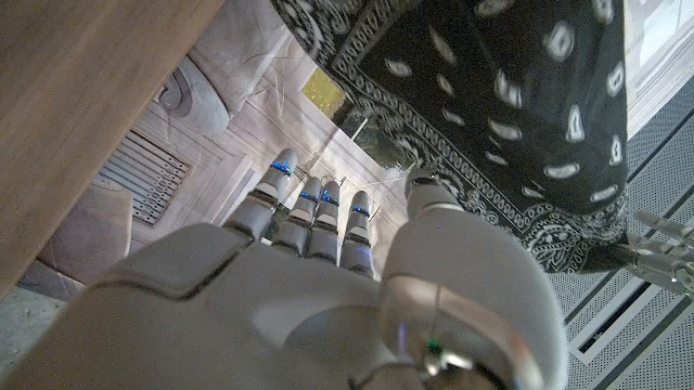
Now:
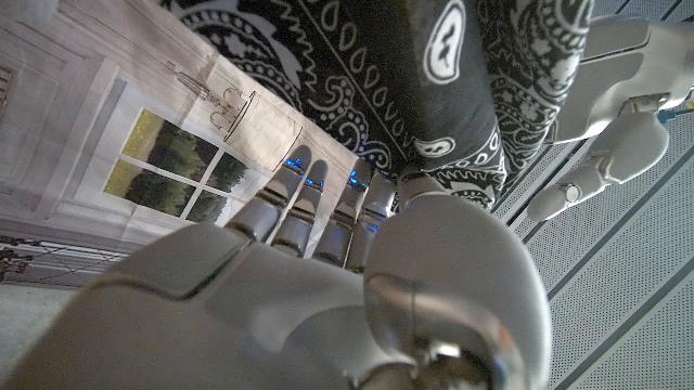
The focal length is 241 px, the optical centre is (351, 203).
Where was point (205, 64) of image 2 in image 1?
[311, 157]
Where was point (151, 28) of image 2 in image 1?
[279, 134]
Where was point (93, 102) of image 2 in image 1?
[231, 185]
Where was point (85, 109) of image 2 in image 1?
[224, 190]
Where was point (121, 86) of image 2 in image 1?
[251, 173]
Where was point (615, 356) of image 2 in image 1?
out of view
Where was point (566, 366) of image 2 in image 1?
out of view
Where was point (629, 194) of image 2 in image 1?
out of view
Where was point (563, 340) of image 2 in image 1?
out of view
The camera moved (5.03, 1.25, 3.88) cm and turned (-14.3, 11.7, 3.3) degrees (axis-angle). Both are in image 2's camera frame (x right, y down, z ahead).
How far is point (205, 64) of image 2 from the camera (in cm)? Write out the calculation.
In image 1: (311, 157)
Lens distortion: small, but non-square pixels can throw off triangulation
Depth ~ 37.8 cm
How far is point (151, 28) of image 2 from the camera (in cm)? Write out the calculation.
In image 1: (279, 134)
Lens distortion: small, but non-square pixels can throw off triangulation
Depth ~ 34.1 cm
